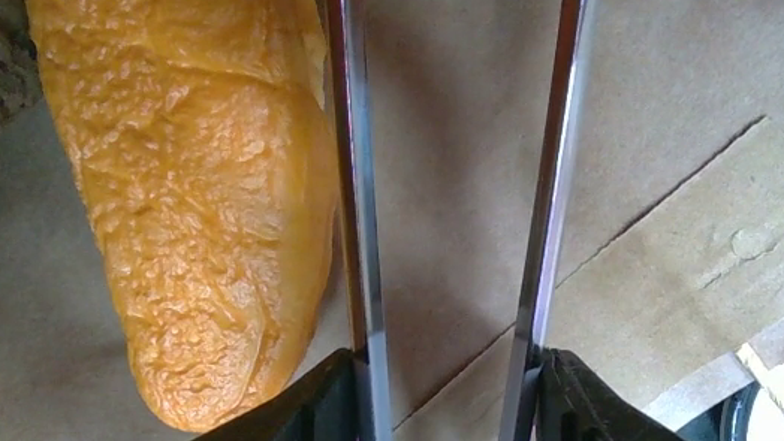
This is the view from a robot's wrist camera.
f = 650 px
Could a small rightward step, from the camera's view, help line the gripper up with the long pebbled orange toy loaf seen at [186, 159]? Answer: no
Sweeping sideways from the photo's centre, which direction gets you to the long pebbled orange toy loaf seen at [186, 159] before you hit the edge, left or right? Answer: left
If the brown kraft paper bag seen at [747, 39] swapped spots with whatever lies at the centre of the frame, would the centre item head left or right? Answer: right
